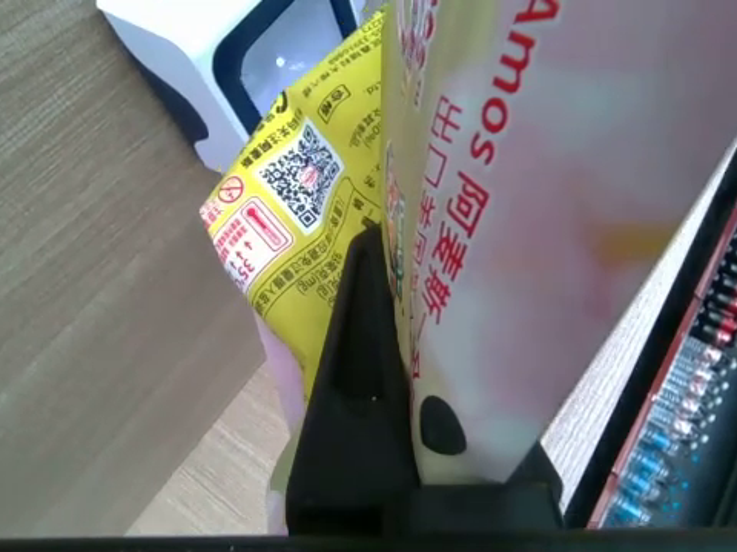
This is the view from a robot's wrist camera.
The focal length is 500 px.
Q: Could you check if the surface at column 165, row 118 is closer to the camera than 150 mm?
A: No
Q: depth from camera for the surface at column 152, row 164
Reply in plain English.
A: Close to 253 mm.
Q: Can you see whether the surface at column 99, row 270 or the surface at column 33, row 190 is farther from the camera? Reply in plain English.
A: The surface at column 99, row 270 lies farther out.
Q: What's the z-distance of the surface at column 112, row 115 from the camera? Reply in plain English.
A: 222 mm or so.
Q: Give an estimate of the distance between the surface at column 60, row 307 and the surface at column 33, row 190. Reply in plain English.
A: It comes to 67 mm.
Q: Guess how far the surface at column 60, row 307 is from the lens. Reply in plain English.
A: 246 mm or so.
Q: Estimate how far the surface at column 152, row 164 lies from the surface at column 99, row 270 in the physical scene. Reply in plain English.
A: About 63 mm apart.
